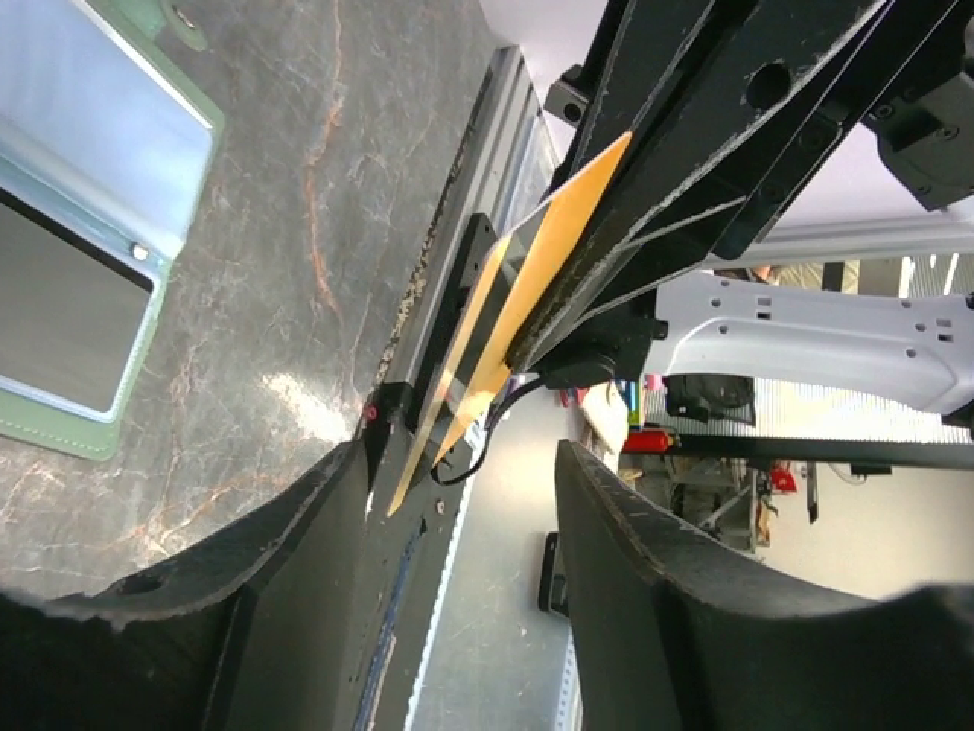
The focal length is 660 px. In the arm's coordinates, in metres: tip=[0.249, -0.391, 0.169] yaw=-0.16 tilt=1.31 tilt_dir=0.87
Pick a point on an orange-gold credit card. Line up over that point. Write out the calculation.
Orange-gold credit card: at (545, 252)
Where the gripper would land: (53, 444)
Gap right in the image ~ 0.002 m
Gap up in the image ~ 0.044 m
Image right, in the arm's axes = (cos(yaw), sin(yaw)) = (cos(-0.16), sin(-0.16)) = (0.987, -0.159)
Image up, in the arm's axes = (-sin(yaw), cos(yaw)) = (0.159, 0.987)
Move = gap right * image right + gap up * image up = 0.002 * (0.987, -0.159) + 0.044 * (0.159, 0.987) = (0.009, 0.043) m
Target = tip + move = (0.249, -0.391) + (0.009, 0.043) = (0.258, -0.348) m
Length of the move = sqrt(0.009**2 + 0.043**2) = 0.044 m
Already lined up (within 0.02 m)? 0.044 >= 0.02, so no
